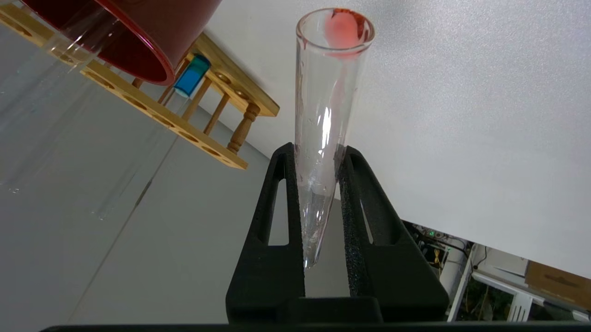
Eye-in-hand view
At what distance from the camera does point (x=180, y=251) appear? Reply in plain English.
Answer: Estimated at 55.4 cm.
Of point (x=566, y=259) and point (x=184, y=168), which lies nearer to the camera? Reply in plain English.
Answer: Looks like point (x=566, y=259).
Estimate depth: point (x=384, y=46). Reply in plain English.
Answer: Its depth is about 18.9 cm.
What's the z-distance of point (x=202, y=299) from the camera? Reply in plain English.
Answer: The depth is 59.9 cm.
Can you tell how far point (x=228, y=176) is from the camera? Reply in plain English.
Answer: 60.3 cm, roughly.
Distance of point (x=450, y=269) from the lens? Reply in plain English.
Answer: Looks like 244.5 cm.
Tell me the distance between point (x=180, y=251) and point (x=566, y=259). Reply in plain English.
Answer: roughly 58.9 cm
